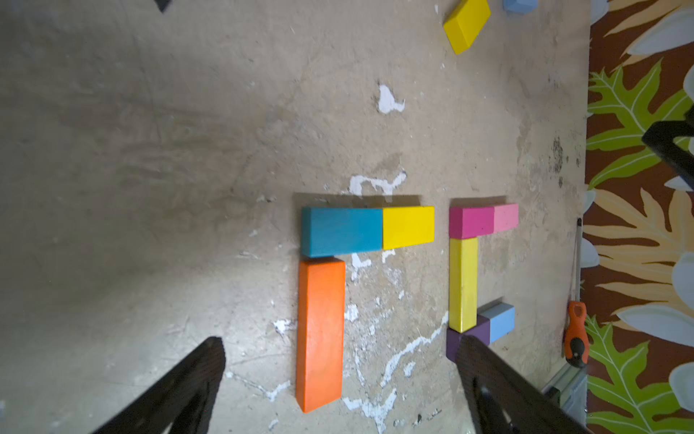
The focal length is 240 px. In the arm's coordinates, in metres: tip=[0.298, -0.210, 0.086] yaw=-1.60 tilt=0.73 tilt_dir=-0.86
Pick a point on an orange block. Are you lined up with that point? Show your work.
Orange block: at (321, 273)
Where the gripper would land if it went straight down: (281, 296)
Error right in the picture ~ 0.022 m
Error up in the picture ~ 0.014 m
Picture right, in the arm's axes = (cos(yaw), sin(yaw)) = (cos(-1.60), sin(-1.60)) = (-0.029, -1.000)
Picture up, in the arm's axes = (-sin(yaw), cos(yaw)) = (1.000, -0.029)
Move = error right * picture right + error up * picture up = 0.022 * (-0.029, -1.000) + 0.014 * (1.000, -0.029) = (0.013, -0.022) m
Target = tip + move = (0.298, -0.210) + (0.013, -0.022) = (0.311, -0.232) m
Length of the move = sqrt(0.013**2 + (-0.022)**2) = 0.026 m
Lined up (within 0.02 m)? 0.026 >= 0.02, so no
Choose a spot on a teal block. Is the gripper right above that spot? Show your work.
Teal block: at (338, 231)
Where the gripper would land if it went straight down: (281, 296)
Error right in the picture ~ 0.034 m
Error up in the picture ~ 0.038 m
Picture right, in the arm's axes = (cos(yaw), sin(yaw)) = (cos(-1.60), sin(-1.60)) = (-0.029, -1.000)
Picture up, in the arm's axes = (-sin(yaw), cos(yaw)) = (1.000, -0.029)
Move = error right * picture right + error up * picture up = 0.034 * (-0.029, -1.000) + 0.038 * (1.000, -0.029) = (0.037, -0.035) m
Target = tip + move = (0.298, -0.210) + (0.037, -0.035) = (0.335, -0.245) m
Length of the move = sqrt(0.037**2 + (-0.035)**2) = 0.051 m
Lined up (within 0.02 m)? 0.051 >= 0.02, so no
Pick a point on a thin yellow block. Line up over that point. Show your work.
Thin yellow block: at (463, 247)
Where the gripper would land if it went straight down: (281, 296)
Error right in the picture ~ 0.182 m
Error up in the picture ~ 0.016 m
Picture right, in the arm's axes = (cos(yaw), sin(yaw)) = (cos(-1.60), sin(-1.60)) = (-0.029, -1.000)
Picture up, in the arm's axes = (-sin(yaw), cos(yaw)) = (1.000, -0.029)
Move = error right * picture right + error up * picture up = 0.182 * (-0.029, -1.000) + 0.016 * (1.000, -0.029) = (0.011, -0.182) m
Target = tip + move = (0.298, -0.210) + (0.011, -0.182) = (0.309, -0.392) m
Length of the move = sqrt(0.011**2 + (-0.182)**2) = 0.182 m
Lined up before moving (within 0.02 m)? 0.182 >= 0.02, so no
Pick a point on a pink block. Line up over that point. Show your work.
Pink block: at (471, 222)
Where the gripper would land if it went straight down: (281, 296)
Error right in the picture ~ 0.191 m
Error up in the picture ~ 0.041 m
Picture right, in the arm's axes = (cos(yaw), sin(yaw)) = (cos(-1.60), sin(-1.60)) = (-0.029, -1.000)
Picture up, in the arm's axes = (-sin(yaw), cos(yaw)) = (1.000, -0.029)
Move = error right * picture right + error up * picture up = 0.191 * (-0.029, -1.000) + 0.041 * (1.000, -0.029) = (0.035, -0.192) m
Target = tip + move = (0.298, -0.210) + (0.035, -0.192) = (0.333, -0.402) m
Length of the move = sqrt(0.035**2 + (-0.192)**2) = 0.195 m
Lined up before moving (within 0.02 m)? 0.195 >= 0.02, so no
